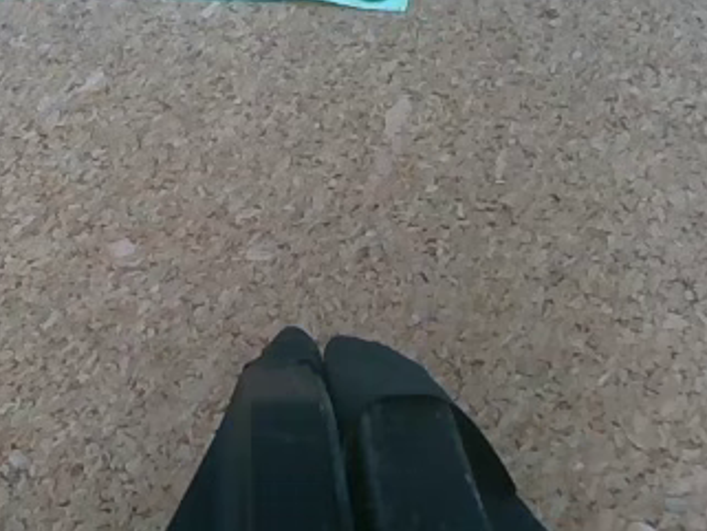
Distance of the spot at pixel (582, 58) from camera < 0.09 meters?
nope
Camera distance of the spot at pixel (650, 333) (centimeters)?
around 11 centimeters
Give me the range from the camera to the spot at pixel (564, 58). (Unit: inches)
around 6 inches
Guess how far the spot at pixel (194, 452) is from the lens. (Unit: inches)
around 4 inches
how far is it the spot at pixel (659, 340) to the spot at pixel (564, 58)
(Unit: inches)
around 2 inches
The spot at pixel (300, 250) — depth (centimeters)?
around 12 centimeters
